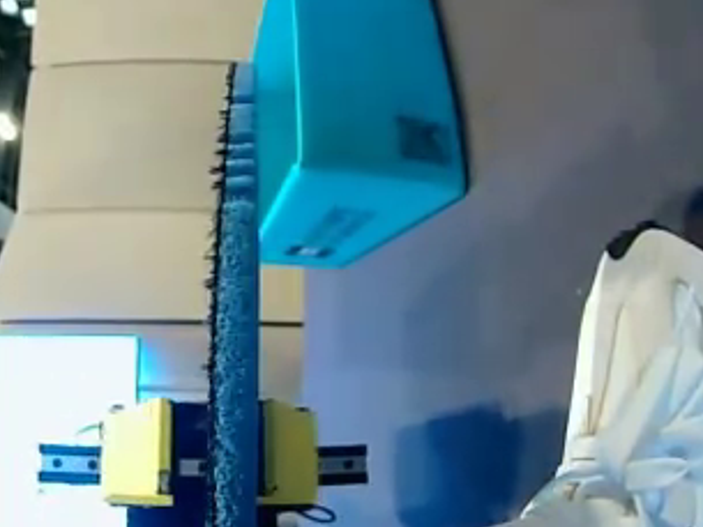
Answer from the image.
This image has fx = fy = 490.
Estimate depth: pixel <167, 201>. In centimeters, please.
217.2
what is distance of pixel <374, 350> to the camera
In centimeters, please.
57.7
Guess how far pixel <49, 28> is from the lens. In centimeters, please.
196.5
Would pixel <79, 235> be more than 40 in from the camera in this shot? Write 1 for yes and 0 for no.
1
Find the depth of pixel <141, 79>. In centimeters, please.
216.7
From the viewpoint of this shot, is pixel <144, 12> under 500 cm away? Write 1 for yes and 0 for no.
1
